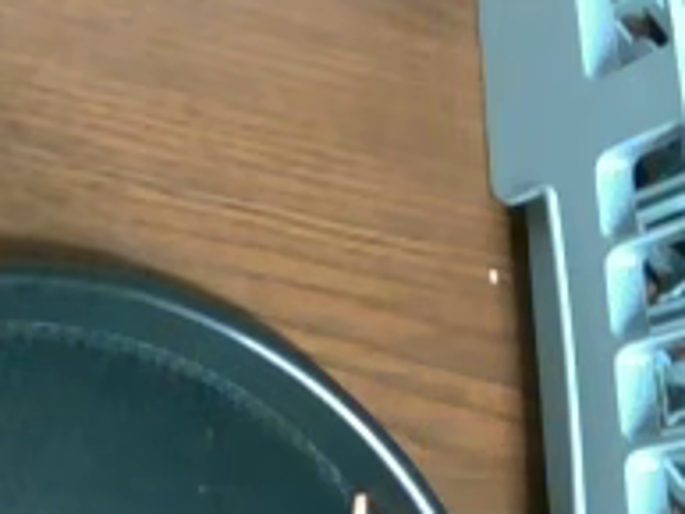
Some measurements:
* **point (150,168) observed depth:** 431 mm
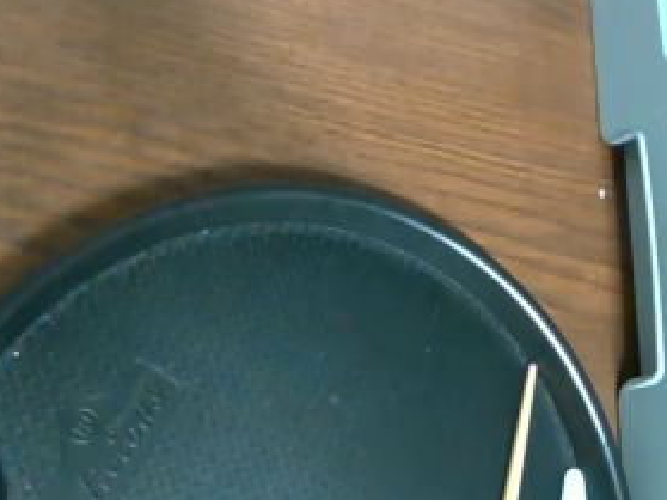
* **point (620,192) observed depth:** 490 mm
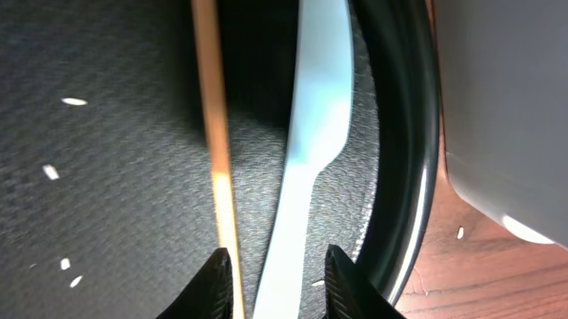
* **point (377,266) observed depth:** 142 mm
